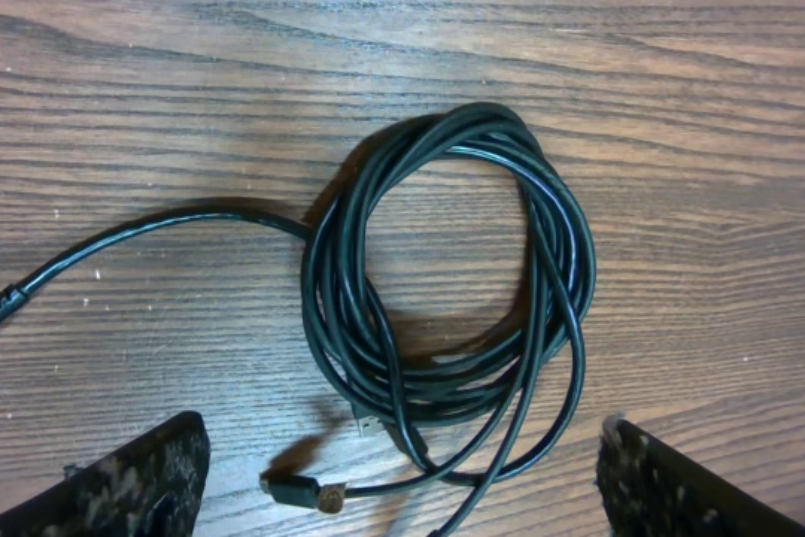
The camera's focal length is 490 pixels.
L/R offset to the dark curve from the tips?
Right by 1.0 centimeters
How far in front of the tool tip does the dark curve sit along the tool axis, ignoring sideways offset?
7.0 centimeters
